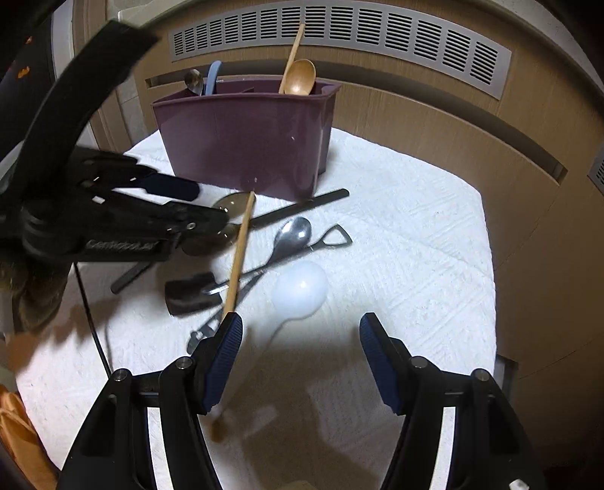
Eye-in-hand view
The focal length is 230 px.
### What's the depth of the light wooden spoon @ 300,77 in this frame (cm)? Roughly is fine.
Approximately 18cm.

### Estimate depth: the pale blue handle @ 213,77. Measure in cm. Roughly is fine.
It's about 20cm away.

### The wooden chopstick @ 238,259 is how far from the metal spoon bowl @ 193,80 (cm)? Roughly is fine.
Looks like 23cm.

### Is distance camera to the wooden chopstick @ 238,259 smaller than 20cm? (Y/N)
Y

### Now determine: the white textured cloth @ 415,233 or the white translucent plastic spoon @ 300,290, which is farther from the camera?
I think the white textured cloth.

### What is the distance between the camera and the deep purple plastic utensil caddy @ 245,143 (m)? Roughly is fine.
Close to 0.18m.

